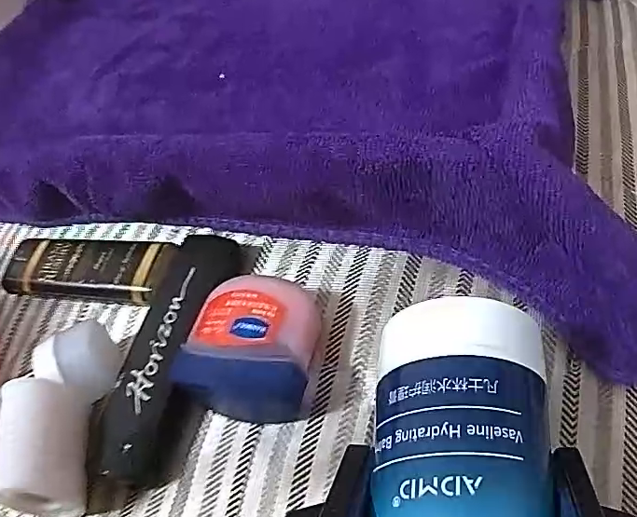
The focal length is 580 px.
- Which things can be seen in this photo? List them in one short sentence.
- There is a purple cloth, a blue jar with a white lid, a small pink jar with a blue lid, a black Horizon item, a black and gold item and two white rolls on a striped fabric.
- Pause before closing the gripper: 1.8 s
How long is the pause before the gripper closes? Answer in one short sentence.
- The pause before the gripper closes is 1.8 s.
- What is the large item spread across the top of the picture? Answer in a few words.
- a purple towel or blanket
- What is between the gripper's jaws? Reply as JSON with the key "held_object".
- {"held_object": "blue jar with a white lid"}
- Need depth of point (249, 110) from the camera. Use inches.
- about 9.0 inches
